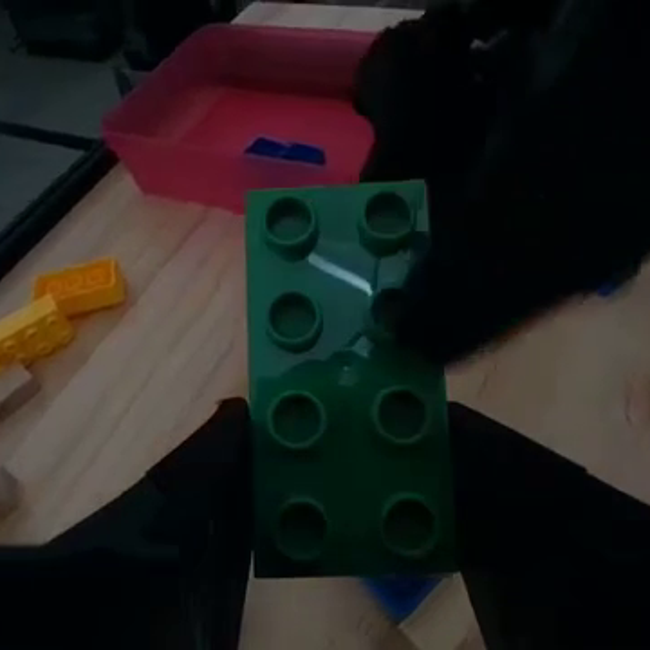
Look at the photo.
Prompt: How wide is the green brick at (349,396), for grasping purposes? Tell me briefly.
Response: Approximately 3.2 cm.

Prompt: The green brick at (349,396) or the pink tray at (251,82): which one is farther away from the camera? Tell me briefly.
Response: The pink tray, by depth.

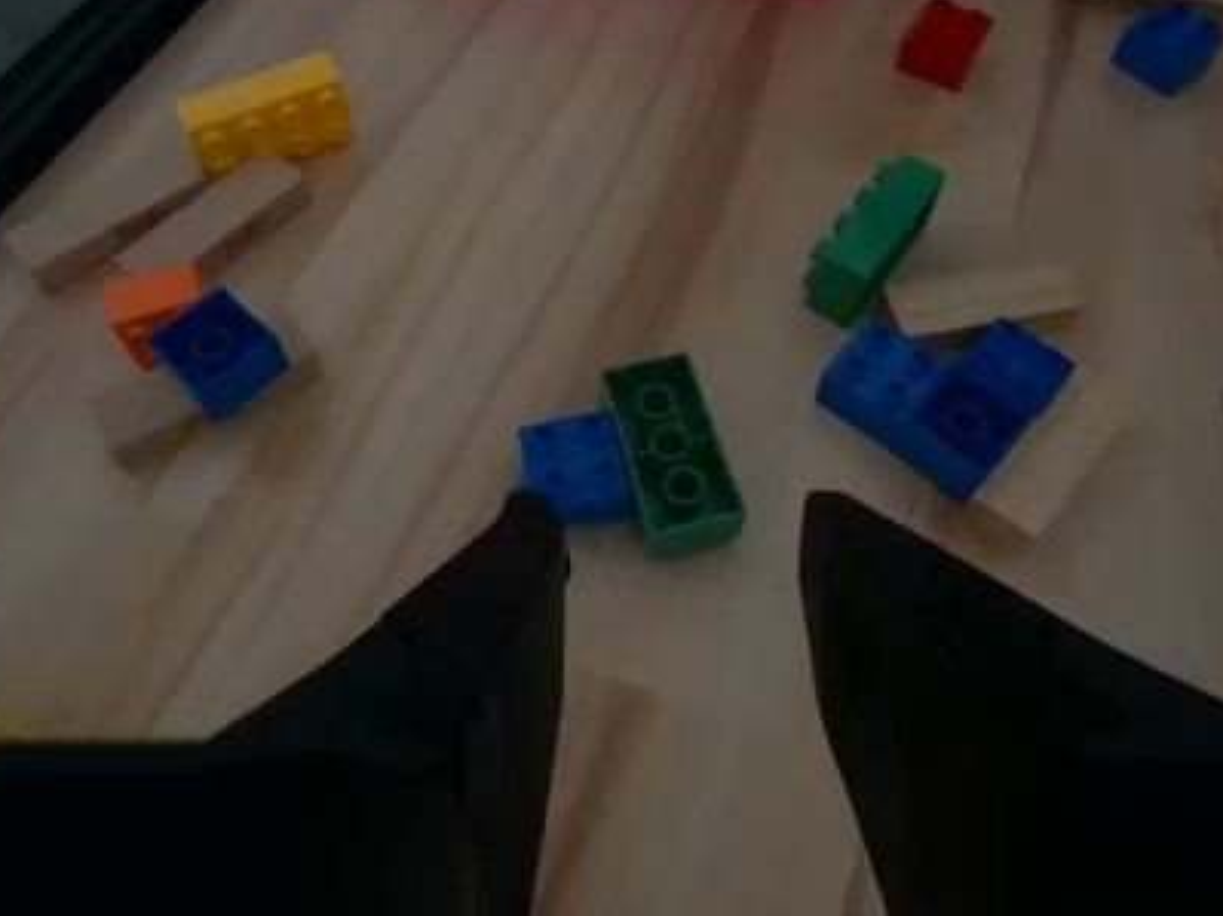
Prompt: How wide is the blue brick at (216,347), for grasping purposes? Tell me briefly.
Response: Approximately 3.3 cm.

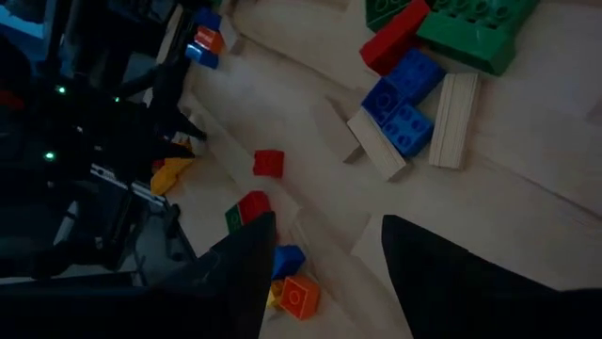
Prompt: How wide is the small blue brick at (408,127), for grasping purposes? Tell me briefly.
Response: Approximately 3.6 cm.

